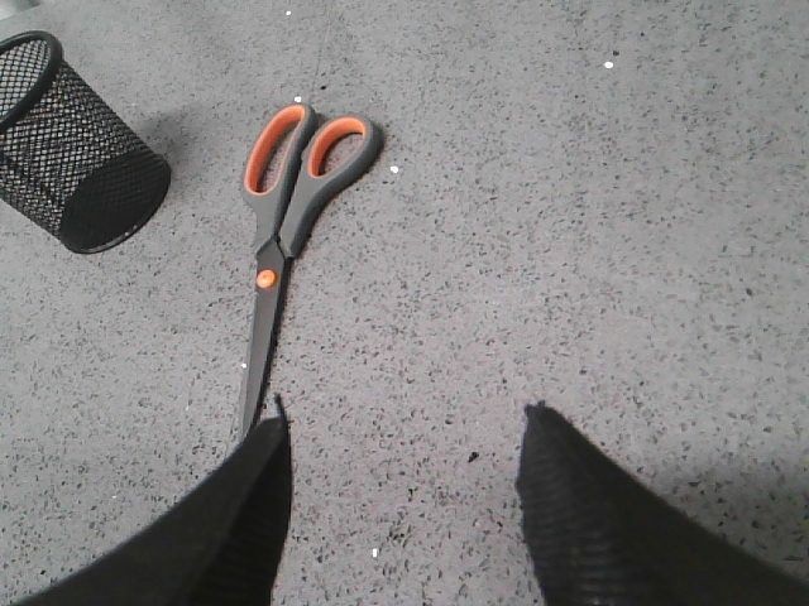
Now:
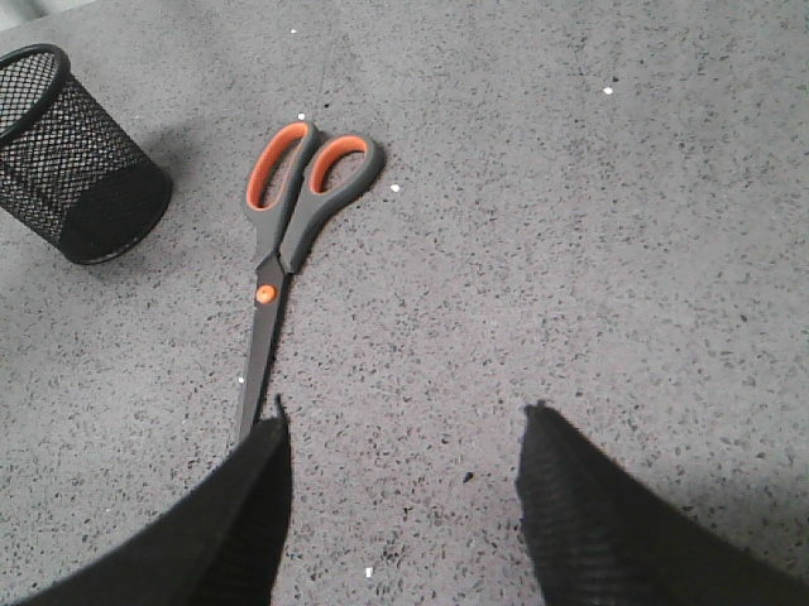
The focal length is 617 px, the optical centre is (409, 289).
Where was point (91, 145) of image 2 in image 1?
[88, 134]
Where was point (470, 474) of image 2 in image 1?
[475, 453]
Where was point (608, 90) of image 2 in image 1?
[609, 64]
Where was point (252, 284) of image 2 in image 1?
[252, 270]
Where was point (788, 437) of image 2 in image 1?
[795, 410]
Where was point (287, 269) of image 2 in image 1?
[287, 253]
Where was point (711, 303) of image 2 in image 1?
[715, 277]
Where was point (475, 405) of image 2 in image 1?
[479, 385]
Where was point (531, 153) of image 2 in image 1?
[531, 130]
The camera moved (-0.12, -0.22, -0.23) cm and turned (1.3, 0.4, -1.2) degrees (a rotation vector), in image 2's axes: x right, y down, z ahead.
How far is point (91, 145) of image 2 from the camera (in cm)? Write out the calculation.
In image 1: (88, 134)
Lens distortion: small
Corrected for the turn = (88, 134) rotated by (-1.3, -0.4, 1.2) degrees = (87, 142)
Disparity in x = 87 - 91 = -4 px, too small to triangulate
Depth by eye ≈ 35.0 cm
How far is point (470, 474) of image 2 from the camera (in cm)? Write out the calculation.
In image 1: (475, 453)
Lens distortion: small
Corrected for the turn = (475, 453) rotated by (-1.3, -0.4, 1.2) degrees = (467, 469)
Disparity in y = 469 - 474 = -5 px, too small to triangulate
Depth by eye ≈ 23.6 cm
